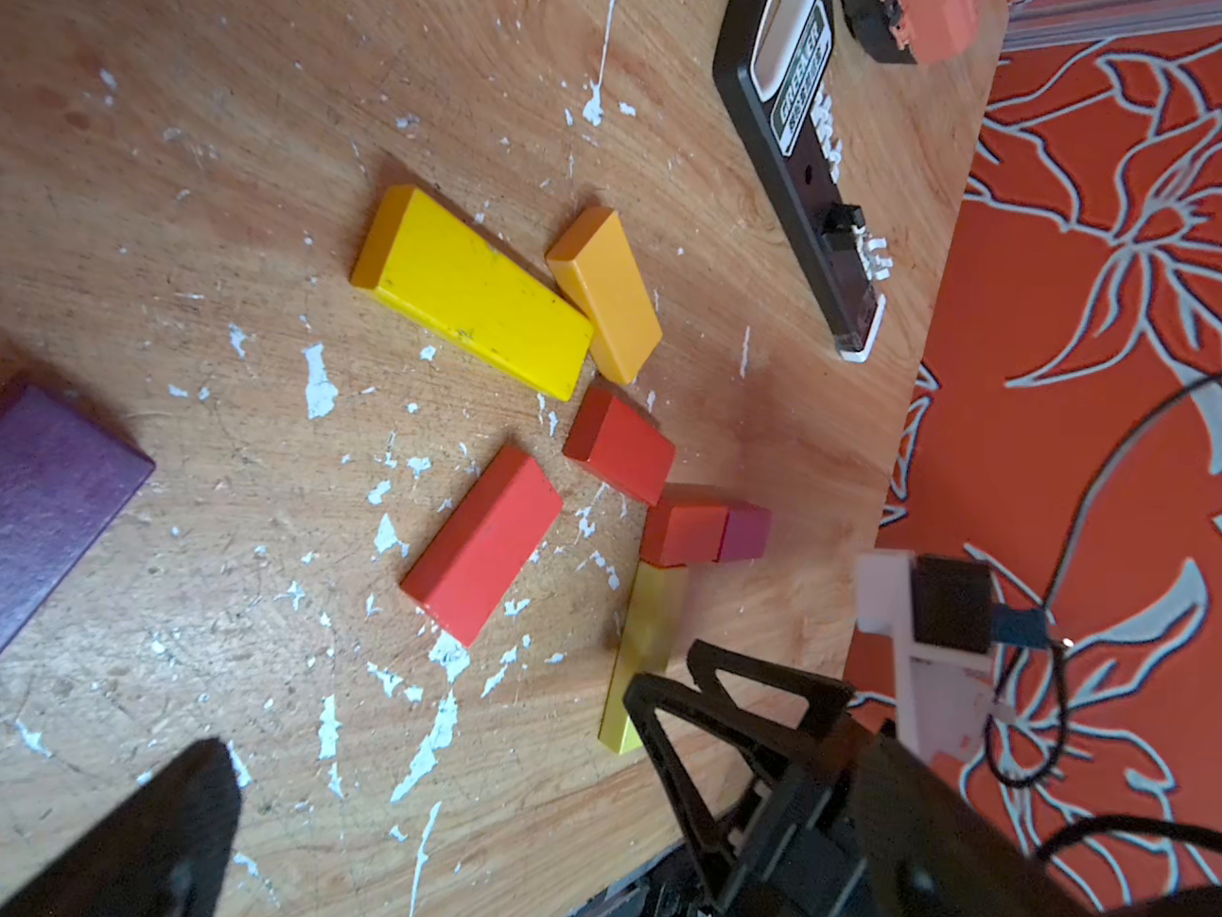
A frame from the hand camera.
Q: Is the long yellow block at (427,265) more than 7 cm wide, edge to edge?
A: No.
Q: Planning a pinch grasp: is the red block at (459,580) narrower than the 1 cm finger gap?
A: No.
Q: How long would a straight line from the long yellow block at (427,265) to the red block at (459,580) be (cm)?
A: 10 cm.
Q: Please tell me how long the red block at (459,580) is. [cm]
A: 6 cm.
